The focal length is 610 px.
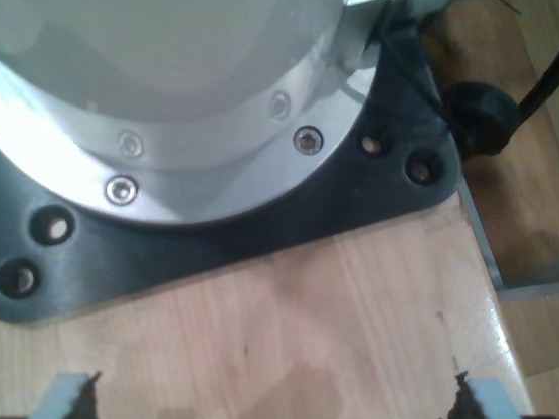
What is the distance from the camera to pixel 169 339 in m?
0.182

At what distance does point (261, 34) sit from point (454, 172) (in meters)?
0.093

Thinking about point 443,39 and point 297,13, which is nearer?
point 297,13

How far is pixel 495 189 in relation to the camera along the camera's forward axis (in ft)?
3.139

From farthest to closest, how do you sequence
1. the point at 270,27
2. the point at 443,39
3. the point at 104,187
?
the point at 443,39
the point at 104,187
the point at 270,27

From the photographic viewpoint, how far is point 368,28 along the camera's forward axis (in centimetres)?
16.6

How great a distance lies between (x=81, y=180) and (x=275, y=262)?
0.061m

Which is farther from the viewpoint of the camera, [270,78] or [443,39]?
[443,39]

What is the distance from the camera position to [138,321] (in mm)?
182

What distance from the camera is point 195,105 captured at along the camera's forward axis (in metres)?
0.138

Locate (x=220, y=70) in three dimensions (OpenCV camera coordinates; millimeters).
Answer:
(-12, -29, 128)

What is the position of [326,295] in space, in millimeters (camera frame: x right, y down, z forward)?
(14, 27, 187)

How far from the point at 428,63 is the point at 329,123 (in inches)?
1.72

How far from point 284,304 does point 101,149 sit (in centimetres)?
6.9

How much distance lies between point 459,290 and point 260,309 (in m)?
0.062

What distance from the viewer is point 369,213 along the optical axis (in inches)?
7.39

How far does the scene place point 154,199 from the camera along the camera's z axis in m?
0.173

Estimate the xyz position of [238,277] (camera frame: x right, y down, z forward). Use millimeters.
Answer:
(-12, 21, 186)

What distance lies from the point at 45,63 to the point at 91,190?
56 mm

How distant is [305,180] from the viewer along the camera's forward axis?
7.04 inches

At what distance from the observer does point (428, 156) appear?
7.61 inches

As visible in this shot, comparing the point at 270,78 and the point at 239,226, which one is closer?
the point at 270,78

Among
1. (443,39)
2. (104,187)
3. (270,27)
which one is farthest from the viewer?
(443,39)
